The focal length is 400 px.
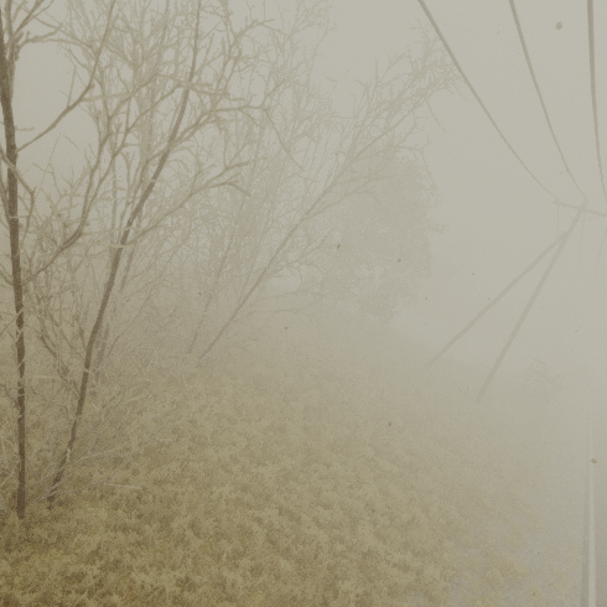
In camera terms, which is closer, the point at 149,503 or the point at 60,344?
the point at 60,344

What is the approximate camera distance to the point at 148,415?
7218 millimetres

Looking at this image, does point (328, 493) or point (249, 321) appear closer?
point (328, 493)

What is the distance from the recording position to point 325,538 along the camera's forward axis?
29.0ft

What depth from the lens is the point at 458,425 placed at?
17.6 meters

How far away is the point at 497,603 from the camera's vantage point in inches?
371

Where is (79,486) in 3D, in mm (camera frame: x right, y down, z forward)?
(-4609, 3816, 8184)

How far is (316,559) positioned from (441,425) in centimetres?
1049

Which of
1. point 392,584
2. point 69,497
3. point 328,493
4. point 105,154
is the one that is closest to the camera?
point 69,497

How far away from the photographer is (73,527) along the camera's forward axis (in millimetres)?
7094

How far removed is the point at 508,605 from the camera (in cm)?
939

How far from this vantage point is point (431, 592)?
874cm

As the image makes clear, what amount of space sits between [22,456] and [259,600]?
5031mm

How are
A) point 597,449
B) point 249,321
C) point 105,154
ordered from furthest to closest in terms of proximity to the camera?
point 105,154
point 597,449
point 249,321

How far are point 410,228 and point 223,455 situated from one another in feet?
63.5

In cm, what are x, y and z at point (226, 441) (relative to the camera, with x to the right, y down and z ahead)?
(-210, 383, 1077)

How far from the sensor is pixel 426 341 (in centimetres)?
3336

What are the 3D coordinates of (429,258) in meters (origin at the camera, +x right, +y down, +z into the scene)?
(7.83, -2.69, 24.45)

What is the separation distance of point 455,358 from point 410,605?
25.6 m

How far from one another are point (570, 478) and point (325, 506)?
1519 cm

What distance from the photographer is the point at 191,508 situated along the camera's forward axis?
806 cm

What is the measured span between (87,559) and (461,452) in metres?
13.5

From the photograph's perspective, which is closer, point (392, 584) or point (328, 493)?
point (392, 584)
